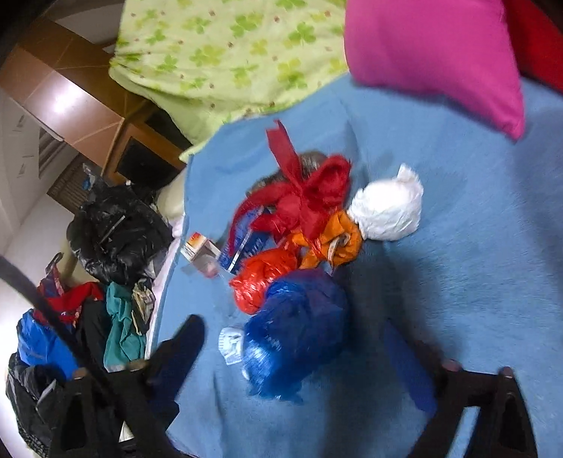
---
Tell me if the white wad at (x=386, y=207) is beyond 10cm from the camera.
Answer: yep
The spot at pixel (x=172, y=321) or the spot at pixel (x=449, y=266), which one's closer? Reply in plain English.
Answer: The spot at pixel (x=449, y=266).
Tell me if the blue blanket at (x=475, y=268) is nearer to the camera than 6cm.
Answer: nope
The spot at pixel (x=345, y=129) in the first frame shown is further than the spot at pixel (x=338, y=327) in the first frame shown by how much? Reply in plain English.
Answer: The spot at pixel (x=345, y=129) in the first frame shown is farther by 17.1cm.
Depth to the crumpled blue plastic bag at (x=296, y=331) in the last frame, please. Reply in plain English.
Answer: That's 11.6cm.
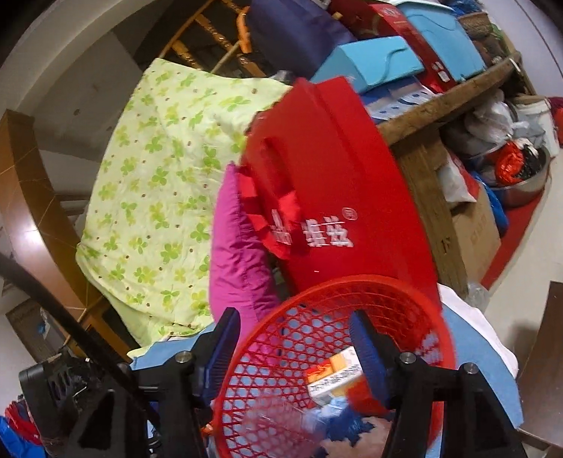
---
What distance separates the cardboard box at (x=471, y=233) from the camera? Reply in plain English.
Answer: It's 55.8cm away.
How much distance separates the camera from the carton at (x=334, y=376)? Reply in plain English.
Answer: Roughly 23.2cm.
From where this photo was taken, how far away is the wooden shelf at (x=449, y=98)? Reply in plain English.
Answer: The camera is 39.0cm from the wooden shelf at (x=449, y=98).
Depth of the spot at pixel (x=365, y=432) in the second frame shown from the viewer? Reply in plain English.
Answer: 13.1cm from the camera.
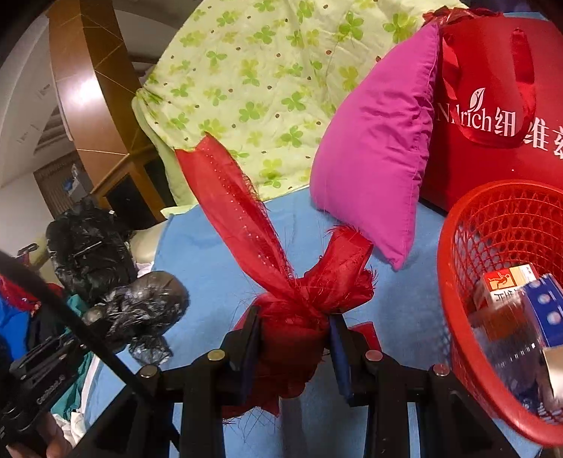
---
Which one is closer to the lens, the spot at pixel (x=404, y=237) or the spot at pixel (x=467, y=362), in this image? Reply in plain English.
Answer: Pretty sure it's the spot at pixel (x=467, y=362).
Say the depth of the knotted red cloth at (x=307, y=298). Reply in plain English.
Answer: It's 10.4cm away.
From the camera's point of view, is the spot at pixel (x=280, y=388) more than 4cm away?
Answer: yep
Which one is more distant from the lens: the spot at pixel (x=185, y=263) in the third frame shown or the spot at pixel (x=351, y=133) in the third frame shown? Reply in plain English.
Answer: Farther: the spot at pixel (x=185, y=263) in the third frame shown
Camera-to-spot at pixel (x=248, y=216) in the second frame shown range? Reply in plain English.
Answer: 40.2cm.
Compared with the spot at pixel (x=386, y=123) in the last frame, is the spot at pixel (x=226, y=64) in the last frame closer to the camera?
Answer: nope
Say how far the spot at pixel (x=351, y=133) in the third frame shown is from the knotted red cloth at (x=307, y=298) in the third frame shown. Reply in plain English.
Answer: ~31.8cm
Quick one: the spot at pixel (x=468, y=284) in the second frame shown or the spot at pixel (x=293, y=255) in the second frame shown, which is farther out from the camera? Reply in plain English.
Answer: The spot at pixel (x=468, y=284) in the second frame shown, it's more distant.
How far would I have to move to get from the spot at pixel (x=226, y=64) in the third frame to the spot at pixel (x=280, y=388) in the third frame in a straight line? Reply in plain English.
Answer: roughly 115.6cm
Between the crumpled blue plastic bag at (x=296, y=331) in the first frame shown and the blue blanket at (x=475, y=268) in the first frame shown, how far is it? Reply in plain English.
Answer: I'd say 13.0cm.
